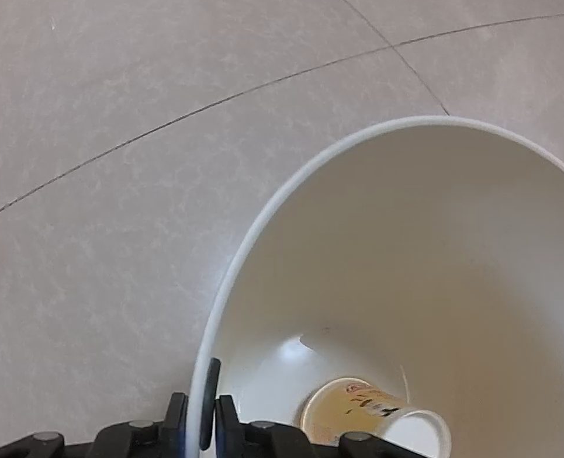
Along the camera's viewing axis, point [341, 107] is 50.3 centimetres out.
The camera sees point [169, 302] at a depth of 39.0 centimetres.
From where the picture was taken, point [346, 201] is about 18.4 centimetres away.
